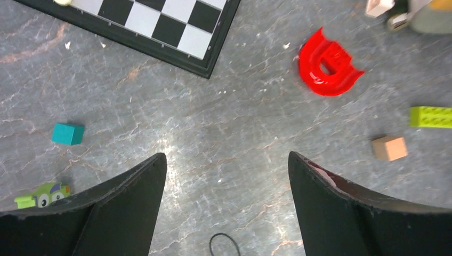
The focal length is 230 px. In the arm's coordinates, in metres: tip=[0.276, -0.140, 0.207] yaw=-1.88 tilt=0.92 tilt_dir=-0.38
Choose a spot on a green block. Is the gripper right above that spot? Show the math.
Green block: at (429, 117)
Spot straight below the gripper: (215, 145)
Gap right in the image ≈ 0.332 m
Gap up in the image ≈ 0.041 m
Image right, in the arm's axes = (cos(yaw), sin(yaw)) = (cos(-1.88), sin(-1.88)) = (-0.304, -0.953)
Image up, in the arm's axes = (-sin(yaw), cos(yaw)) = (0.953, -0.304)
Move = gap right × image right + gap up × image up = 0.332 × (-0.304, -0.953) + 0.041 × (0.953, -0.304) = (-0.062, -0.329) m
Target = tip + move = (0.276, -0.140) + (-0.062, -0.329) = (0.214, -0.469) m
Distance to move = √((-0.062)² + (-0.329)²) = 0.335 m
Lined up (within 0.02 m)? 0.335 ≥ 0.02, so no
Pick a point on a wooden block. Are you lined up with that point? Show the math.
Wooden block: at (389, 146)
Spot straight below the gripper: (215, 145)
Gap right in the image ≈ 0.257 m
Gap up in the image ≈ -0.004 m
Image right, in the arm's axes = (cos(yaw), sin(yaw)) = (cos(-1.88), sin(-1.88)) = (-0.304, -0.953)
Image up, in the arm's axes = (-sin(yaw), cos(yaw)) = (0.953, -0.304)
Move = gap right × image right + gap up × image up = 0.257 × (-0.304, -0.953) + (-0.004) × (0.953, -0.304) = (-0.082, -0.244) m
Target = tip + move = (0.276, -0.140) + (-0.082, -0.244) = (0.194, -0.384) m
Distance to move = √((-0.082)² + (-0.244)²) = 0.257 m
Lined up (within 0.02 m)? 0.257 ≥ 0.02, so no
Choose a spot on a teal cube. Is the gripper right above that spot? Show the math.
Teal cube: at (68, 132)
Spot straight below the gripper: (215, 145)
Gap right in the image ≈ -0.194 m
Gap up in the image ≈ 0.021 m
Image right, in the arm's axes = (cos(yaw), sin(yaw)) = (cos(-1.88), sin(-1.88)) = (-0.304, -0.953)
Image up, in the arm's axes = (-sin(yaw), cos(yaw)) = (0.953, -0.304)
Move = gap right × image right + gap up × image up = -0.194 × (-0.304, -0.953) + 0.021 × (0.953, -0.304) = (0.079, 0.178) m
Target = tip + move = (0.276, -0.140) + (0.079, 0.178) = (0.355, 0.038) m
Distance to move = √(0.079² + 0.178²) = 0.195 m
Lined up (within 0.02 m)? 0.195 ≥ 0.02, so no
